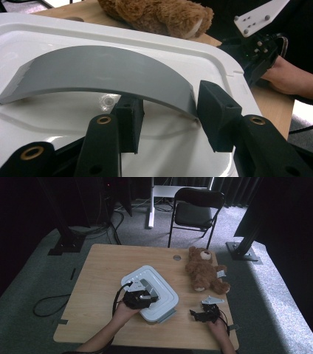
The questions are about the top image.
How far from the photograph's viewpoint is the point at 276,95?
33.7 centimetres

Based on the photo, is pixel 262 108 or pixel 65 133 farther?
pixel 262 108

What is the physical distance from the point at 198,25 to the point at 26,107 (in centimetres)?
27.0

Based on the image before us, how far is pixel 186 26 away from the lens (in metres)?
0.275

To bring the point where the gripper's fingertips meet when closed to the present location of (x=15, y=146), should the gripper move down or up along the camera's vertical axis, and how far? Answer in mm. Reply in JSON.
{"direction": "down", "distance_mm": 23}

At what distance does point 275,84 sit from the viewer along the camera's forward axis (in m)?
0.297

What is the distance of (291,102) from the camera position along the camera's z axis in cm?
33.2

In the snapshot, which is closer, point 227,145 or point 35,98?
point 227,145

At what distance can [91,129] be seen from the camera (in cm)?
6.0

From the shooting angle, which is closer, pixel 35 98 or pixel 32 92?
pixel 32 92

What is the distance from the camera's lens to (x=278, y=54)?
26.8 centimetres

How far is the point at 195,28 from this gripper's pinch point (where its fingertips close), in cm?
21.4

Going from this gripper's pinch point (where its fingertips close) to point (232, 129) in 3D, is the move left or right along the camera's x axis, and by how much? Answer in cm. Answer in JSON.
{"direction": "right", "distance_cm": 2.5}

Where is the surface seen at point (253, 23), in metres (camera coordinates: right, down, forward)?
(0.145, -0.098, 0.237)

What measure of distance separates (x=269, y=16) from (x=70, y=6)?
471 millimetres

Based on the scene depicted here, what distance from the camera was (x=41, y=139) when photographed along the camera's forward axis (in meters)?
0.088

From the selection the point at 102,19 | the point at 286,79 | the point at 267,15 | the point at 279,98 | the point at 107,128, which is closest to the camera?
the point at 107,128

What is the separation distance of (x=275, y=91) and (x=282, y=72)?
0.084 metres

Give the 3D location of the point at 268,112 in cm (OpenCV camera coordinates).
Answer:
(21.5, 4.6, 30.5)

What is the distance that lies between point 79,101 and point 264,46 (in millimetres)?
271

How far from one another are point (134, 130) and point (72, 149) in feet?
0.081

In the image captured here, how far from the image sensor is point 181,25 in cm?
27.8

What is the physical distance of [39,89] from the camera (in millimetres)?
73

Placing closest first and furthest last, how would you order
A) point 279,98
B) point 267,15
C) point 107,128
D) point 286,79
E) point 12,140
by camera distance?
point 107,128, point 12,140, point 267,15, point 286,79, point 279,98

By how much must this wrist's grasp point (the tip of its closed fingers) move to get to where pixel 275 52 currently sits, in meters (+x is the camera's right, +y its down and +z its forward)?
(0.186, -0.067, 0.147)

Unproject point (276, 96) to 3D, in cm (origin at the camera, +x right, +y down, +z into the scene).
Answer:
(25.3, 1.8, 33.5)

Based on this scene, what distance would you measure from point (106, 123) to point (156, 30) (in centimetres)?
31.1
